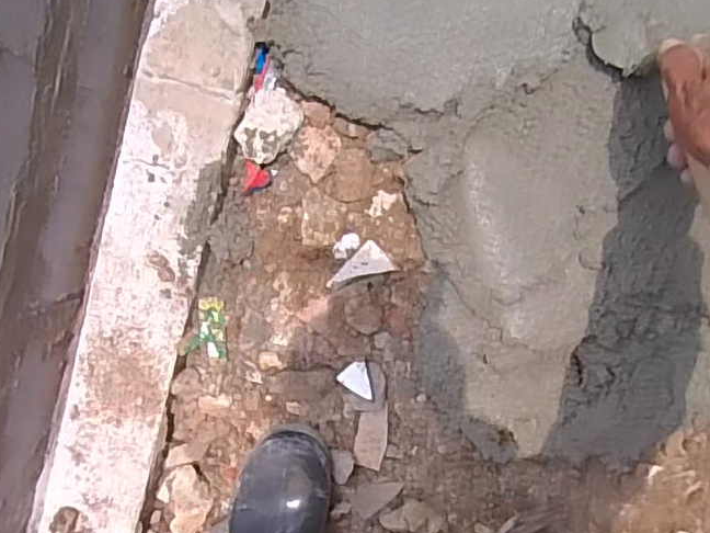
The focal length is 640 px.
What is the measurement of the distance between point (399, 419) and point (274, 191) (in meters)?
0.259

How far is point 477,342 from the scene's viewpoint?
0.581 m

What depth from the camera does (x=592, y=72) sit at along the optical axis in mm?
542

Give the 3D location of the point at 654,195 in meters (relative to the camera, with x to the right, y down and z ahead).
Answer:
(0.260, -0.061, 0.551)

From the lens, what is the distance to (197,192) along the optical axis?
0.599m

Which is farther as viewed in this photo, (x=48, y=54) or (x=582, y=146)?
(x=48, y=54)

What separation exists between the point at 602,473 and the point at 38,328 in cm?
79.9

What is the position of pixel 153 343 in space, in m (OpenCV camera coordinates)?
(-0.197, 0.076, 0.626)

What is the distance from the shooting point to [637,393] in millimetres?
571

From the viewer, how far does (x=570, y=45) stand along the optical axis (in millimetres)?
537

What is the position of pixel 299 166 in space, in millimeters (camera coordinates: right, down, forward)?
(-53, -97, 618)

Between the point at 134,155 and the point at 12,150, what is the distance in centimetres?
26.5

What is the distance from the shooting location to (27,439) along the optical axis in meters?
1.021

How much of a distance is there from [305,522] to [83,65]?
0.664 metres

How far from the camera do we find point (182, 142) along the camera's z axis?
0.599 meters

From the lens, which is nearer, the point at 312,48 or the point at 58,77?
the point at 312,48

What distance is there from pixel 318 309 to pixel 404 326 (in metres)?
0.085

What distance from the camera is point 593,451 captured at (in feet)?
1.944

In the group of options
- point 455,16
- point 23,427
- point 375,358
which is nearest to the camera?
point 455,16

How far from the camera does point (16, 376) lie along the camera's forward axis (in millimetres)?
938

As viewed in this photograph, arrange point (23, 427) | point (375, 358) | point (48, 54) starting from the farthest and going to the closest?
point (23, 427) → point (48, 54) → point (375, 358)

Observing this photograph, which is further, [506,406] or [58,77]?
[58,77]

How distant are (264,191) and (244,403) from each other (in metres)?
0.212
